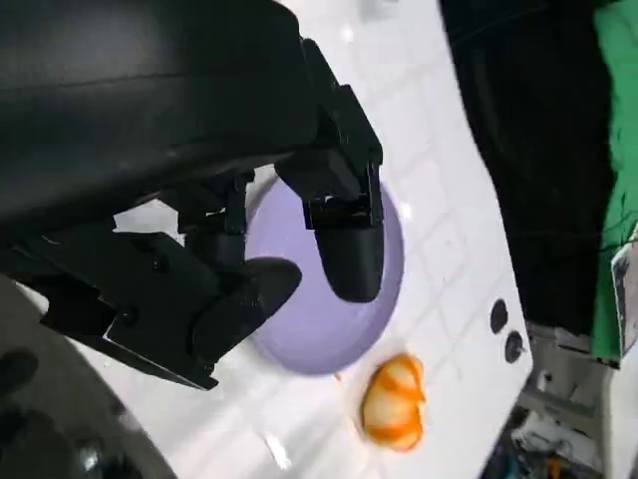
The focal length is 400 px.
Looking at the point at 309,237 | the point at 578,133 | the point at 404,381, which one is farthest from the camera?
the point at 578,133

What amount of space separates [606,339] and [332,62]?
88.8cm

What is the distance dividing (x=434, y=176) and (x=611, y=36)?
44.9 cm

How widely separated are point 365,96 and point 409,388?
321 millimetres

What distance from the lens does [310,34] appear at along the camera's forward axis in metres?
0.361

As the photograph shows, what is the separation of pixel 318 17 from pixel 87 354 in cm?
34.0

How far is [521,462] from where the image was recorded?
126.3cm

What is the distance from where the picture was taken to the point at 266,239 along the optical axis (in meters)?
0.334

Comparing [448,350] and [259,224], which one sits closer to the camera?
[259,224]

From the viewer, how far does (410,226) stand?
47.5 centimetres

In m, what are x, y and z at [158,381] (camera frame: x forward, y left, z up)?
(0.280, 0.119, -0.101)

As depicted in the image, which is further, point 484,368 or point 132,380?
point 484,368

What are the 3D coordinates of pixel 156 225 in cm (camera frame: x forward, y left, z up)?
(27.6, 11.8, 1.1)

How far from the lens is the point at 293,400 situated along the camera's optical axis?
0.366m

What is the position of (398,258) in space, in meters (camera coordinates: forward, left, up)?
(0.442, -0.083, -0.020)

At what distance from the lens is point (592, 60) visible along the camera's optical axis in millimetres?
667

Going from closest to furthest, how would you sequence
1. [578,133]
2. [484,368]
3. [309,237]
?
[309,237] < [484,368] < [578,133]

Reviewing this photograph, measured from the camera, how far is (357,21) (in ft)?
1.319

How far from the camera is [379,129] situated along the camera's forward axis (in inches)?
16.91

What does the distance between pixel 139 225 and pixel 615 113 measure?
788 mm

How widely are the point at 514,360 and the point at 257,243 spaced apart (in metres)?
0.579

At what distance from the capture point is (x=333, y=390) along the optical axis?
0.401 metres

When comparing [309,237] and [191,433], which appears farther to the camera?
[309,237]
